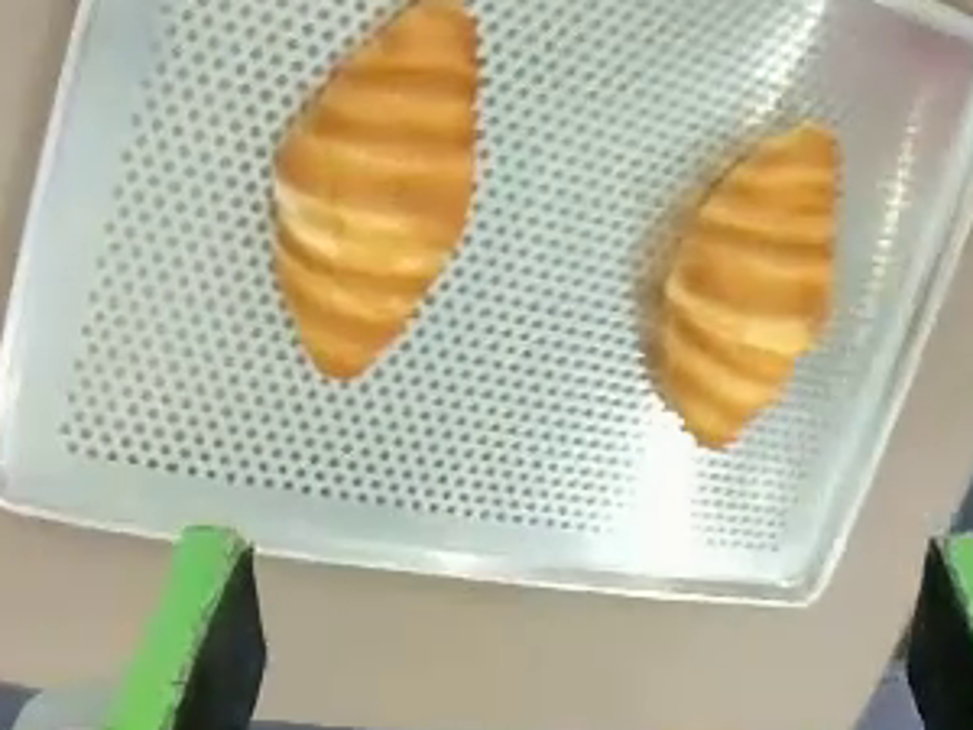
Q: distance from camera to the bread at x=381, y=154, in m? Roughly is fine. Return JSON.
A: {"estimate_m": 0.40}
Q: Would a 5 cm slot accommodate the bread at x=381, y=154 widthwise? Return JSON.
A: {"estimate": false}
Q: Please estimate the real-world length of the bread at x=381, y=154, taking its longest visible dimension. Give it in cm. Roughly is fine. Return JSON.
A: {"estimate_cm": 13}
